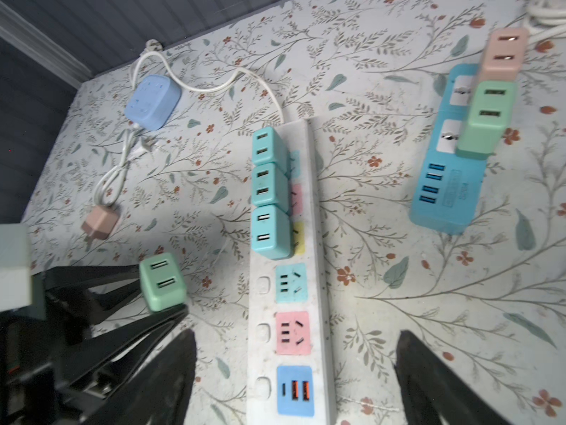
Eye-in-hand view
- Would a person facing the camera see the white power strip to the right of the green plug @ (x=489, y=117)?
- yes
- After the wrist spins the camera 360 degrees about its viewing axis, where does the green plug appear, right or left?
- right
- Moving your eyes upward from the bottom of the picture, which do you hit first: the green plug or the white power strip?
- the white power strip
